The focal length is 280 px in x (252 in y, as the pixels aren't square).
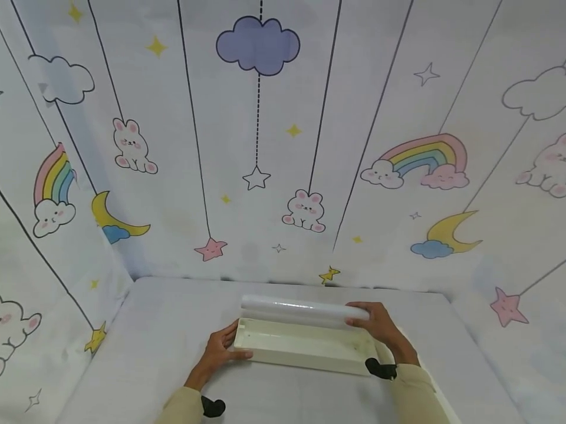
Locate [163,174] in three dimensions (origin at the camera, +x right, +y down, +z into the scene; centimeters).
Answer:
(-29.0, -10.2, 64.9)

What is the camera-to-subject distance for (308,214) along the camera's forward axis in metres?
0.719

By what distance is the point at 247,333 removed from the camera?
756 millimetres

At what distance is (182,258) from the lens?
81.8cm

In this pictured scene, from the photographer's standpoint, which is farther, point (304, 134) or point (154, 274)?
point (154, 274)

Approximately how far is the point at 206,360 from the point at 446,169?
2.363 feet

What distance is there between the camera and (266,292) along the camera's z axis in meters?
0.913

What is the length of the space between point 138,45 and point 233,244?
56.7 cm

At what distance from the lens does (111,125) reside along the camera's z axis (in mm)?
564

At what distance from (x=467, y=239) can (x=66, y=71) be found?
1032mm

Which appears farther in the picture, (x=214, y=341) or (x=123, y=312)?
(x=123, y=312)

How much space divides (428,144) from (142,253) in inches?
32.10

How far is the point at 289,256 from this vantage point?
0.861m

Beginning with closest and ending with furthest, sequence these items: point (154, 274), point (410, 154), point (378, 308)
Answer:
point (410, 154) < point (378, 308) < point (154, 274)

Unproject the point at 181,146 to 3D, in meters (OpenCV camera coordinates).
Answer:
(-0.225, -0.162, 0.597)

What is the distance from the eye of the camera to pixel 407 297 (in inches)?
82.60

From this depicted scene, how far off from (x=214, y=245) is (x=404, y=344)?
1.737 feet

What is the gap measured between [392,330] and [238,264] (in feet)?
1.520

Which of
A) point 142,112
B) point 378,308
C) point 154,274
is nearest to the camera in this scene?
point 142,112

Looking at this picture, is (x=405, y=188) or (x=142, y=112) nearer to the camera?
(x=142, y=112)

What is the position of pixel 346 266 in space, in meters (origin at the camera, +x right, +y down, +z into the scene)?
(0.196, 0.190, 0.887)

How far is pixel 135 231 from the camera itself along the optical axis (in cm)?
76.4

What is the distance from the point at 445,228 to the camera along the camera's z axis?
77.2cm
